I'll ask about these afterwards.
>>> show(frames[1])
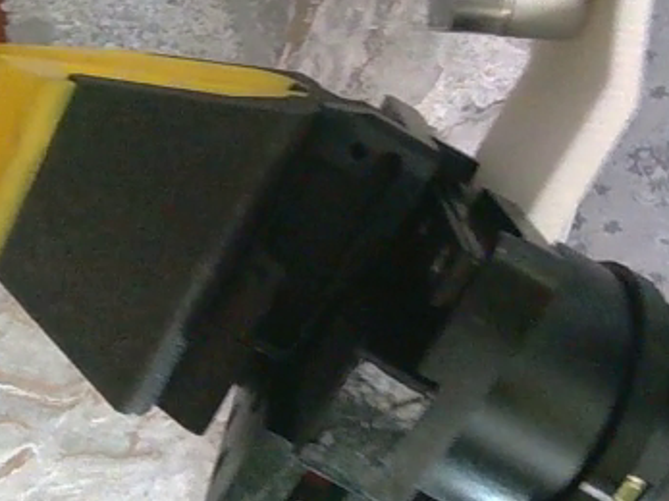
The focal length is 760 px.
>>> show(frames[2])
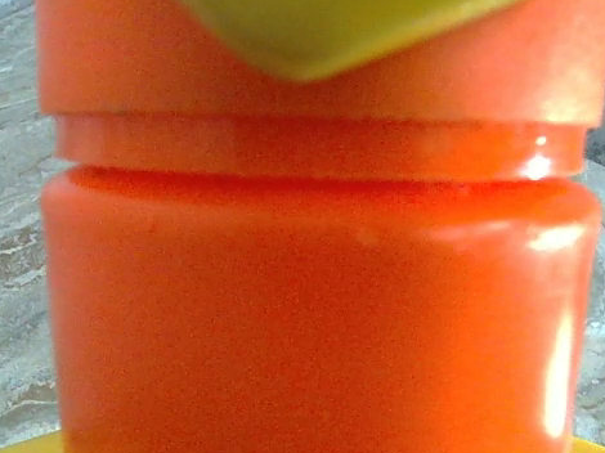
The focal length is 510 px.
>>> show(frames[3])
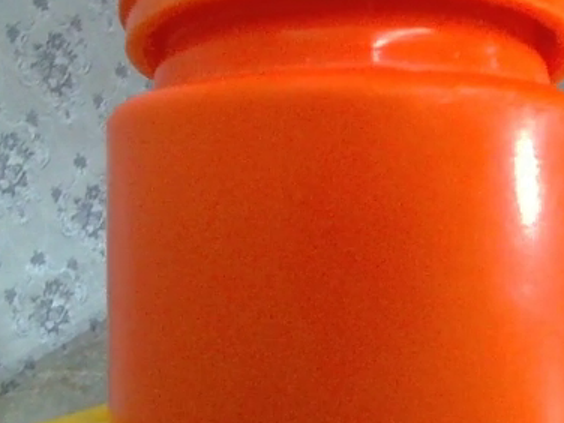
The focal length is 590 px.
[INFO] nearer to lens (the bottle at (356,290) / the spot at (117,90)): The bottle at (356,290)
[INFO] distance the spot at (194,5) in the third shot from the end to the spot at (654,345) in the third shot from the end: 0.153 m
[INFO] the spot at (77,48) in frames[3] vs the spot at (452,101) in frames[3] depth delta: 0.453 m
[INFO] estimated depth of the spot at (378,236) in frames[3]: 0.047 m
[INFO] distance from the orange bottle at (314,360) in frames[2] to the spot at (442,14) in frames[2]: 0.029 m
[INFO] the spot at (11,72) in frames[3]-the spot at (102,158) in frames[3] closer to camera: The spot at (11,72) in frames[3]
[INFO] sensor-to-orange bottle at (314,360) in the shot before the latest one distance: 0.044 m
